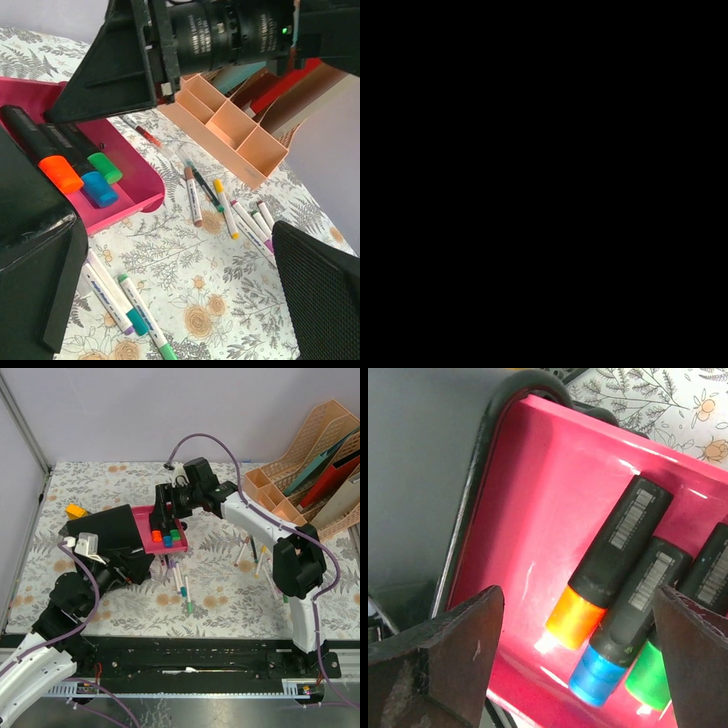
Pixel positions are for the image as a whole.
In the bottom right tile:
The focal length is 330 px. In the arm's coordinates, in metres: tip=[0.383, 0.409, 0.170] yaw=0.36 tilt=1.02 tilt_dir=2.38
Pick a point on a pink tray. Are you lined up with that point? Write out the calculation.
Pink tray: pixel (557, 495)
Spot straight below the gripper: (614, 585)
Error right in the picture ≈ -0.037 m
Error up in the picture ≈ 0.051 m
Picture right, in the arm's axes = (cos(yaw), sin(yaw)) = (cos(0.36), sin(0.36)) = (0.936, 0.352)
Picture up, in the arm's axes = (-sin(yaw), cos(yaw)) = (-0.352, 0.936)
Move = error right × picture right + error up × picture up = -0.037 × (0.936, 0.352) + 0.051 × (-0.352, 0.936) = (-0.053, 0.035) m
New position = tip + move = (0.383, 0.409) + (-0.053, 0.035) = (0.330, 0.444) m
Distance to move = √((-0.053)² + 0.035²) = 0.064 m
Lined up (within 0.02 m)? 0.064 ≥ 0.02, so no
